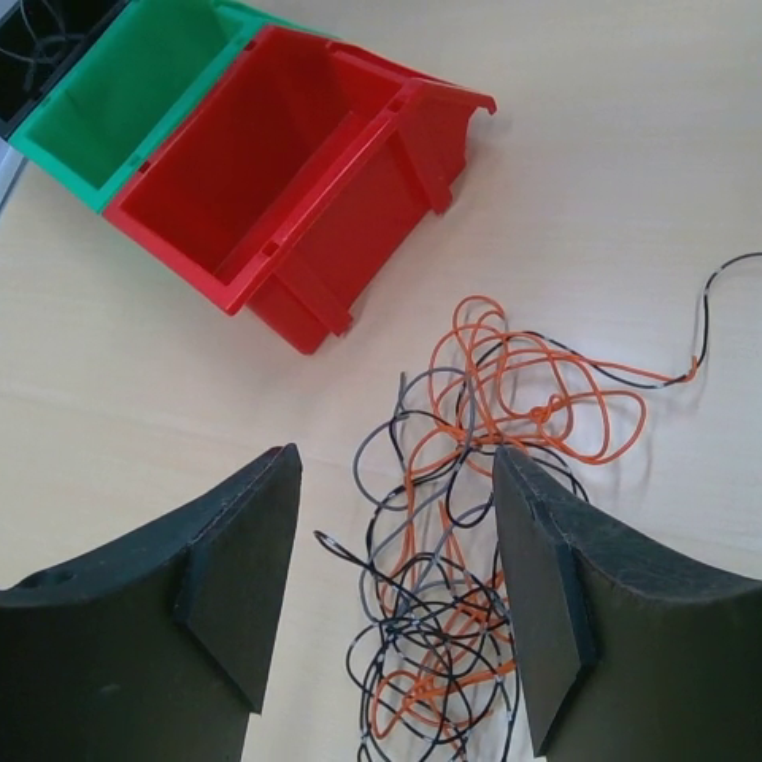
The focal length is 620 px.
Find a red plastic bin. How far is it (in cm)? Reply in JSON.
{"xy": [281, 194], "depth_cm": 40.7}
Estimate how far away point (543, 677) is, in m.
0.098
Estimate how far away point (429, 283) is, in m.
0.343
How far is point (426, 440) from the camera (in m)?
0.310
